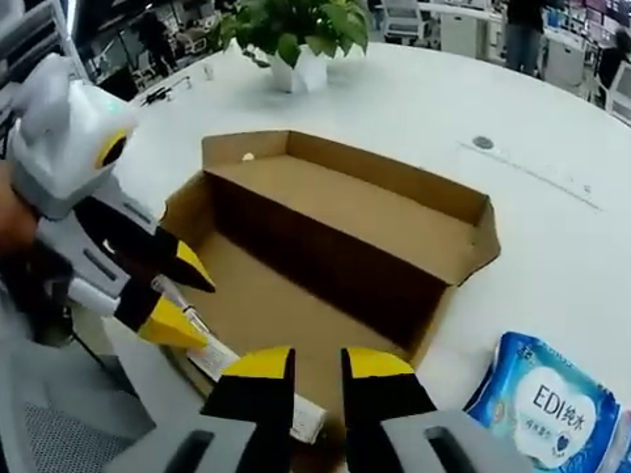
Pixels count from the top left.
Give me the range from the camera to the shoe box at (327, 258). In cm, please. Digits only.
25.0
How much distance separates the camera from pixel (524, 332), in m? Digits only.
0.203
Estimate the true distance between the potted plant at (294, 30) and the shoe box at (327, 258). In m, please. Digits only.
0.501
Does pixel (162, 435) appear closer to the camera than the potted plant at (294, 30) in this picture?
Yes.
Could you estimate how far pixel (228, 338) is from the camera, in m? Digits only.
0.256
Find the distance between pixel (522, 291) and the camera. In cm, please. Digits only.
22.9
